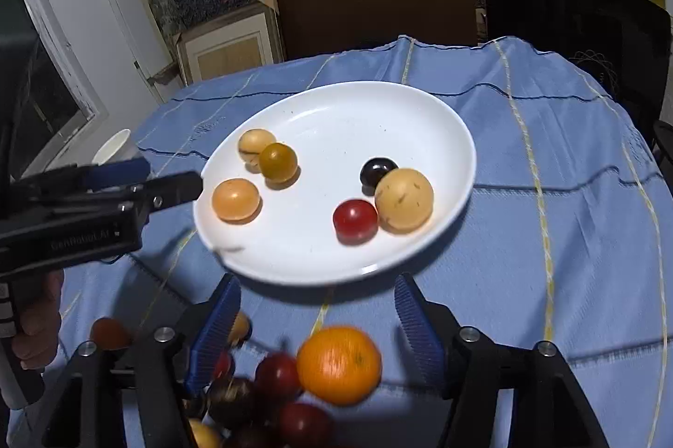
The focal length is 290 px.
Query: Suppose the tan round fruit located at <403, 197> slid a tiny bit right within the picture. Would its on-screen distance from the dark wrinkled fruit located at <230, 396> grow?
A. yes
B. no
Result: A
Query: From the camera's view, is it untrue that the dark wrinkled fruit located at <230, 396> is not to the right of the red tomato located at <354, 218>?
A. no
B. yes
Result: A
